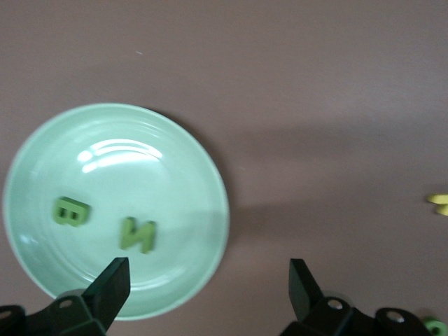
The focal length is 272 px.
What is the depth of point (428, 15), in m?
0.243
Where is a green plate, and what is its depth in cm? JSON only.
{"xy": [203, 175], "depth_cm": 24.7}
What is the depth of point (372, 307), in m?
0.279
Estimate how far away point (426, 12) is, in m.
0.243
